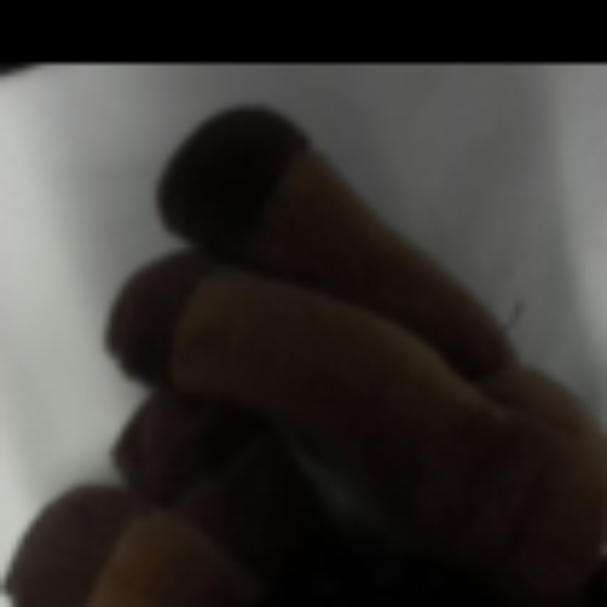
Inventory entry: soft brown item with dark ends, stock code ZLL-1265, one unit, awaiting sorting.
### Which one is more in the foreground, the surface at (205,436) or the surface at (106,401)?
surface at (205,436)

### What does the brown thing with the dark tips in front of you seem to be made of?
soft plush fabric

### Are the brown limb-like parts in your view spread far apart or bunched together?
They are bunched close together.

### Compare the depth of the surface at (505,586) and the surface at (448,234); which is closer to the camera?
surface at (505,586)

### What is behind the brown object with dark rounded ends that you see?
a pale grey-white surface

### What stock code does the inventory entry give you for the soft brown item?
ZLL-1265

